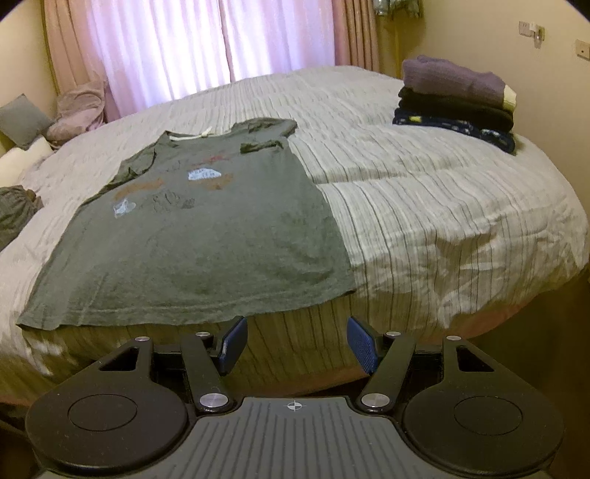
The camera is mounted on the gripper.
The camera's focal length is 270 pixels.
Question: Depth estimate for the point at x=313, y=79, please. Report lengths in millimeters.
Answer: 1055 mm

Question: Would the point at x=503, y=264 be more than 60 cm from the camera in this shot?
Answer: no

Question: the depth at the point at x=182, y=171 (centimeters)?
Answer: 45.8 cm

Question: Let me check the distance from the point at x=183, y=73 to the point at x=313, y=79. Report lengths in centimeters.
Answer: 116.2 cm

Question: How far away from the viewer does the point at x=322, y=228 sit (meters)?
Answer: 0.280 m

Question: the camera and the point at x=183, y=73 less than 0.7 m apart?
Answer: no

